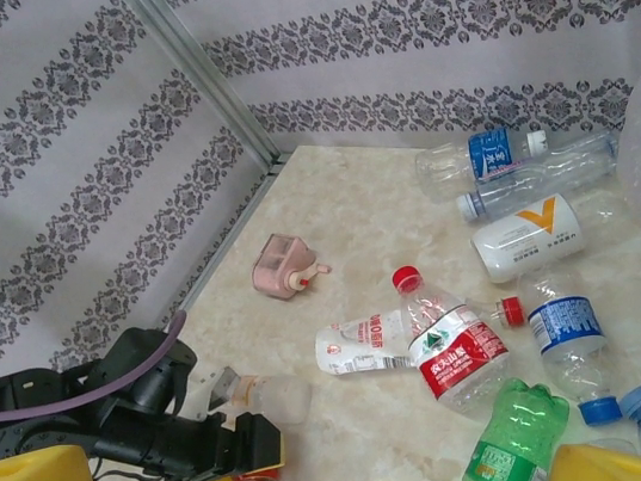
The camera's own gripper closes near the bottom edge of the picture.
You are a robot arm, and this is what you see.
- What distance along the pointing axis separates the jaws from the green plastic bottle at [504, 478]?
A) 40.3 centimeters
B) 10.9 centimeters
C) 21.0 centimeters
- C) 21.0 centimeters
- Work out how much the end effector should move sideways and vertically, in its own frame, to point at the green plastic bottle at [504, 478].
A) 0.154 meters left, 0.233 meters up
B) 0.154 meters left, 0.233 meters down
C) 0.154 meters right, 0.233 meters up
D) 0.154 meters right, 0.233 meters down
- D) 0.154 meters right, 0.233 meters down
